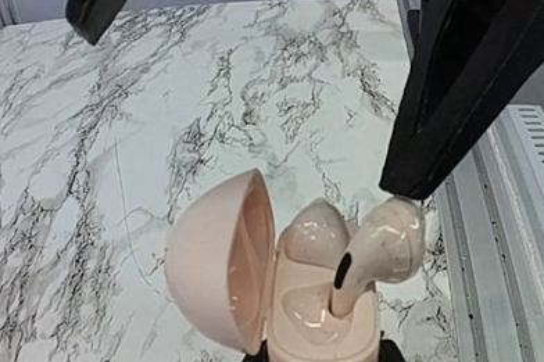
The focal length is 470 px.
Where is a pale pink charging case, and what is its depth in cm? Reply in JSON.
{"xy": [229, 278], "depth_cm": 7.0}
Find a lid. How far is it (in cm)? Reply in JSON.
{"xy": [219, 246], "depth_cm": 7.5}
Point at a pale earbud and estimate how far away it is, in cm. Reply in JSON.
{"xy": [386, 247], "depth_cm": 8.1}
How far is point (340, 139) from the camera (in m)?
0.41
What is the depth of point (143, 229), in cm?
33.4
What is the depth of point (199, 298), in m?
0.07
